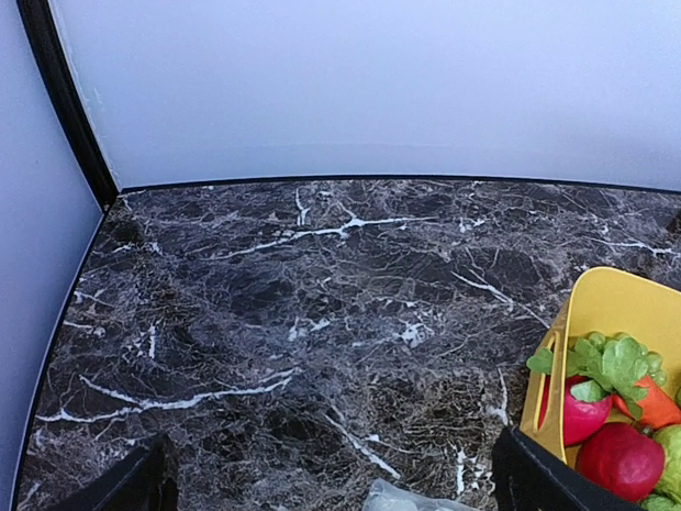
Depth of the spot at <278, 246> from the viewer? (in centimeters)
43.7 cm

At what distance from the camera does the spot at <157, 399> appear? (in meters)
0.309 m

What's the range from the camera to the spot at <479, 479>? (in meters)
0.269 m

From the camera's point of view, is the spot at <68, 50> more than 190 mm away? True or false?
true

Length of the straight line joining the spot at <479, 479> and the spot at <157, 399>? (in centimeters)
30.0 cm

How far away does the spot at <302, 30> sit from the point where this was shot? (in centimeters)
39.1 cm

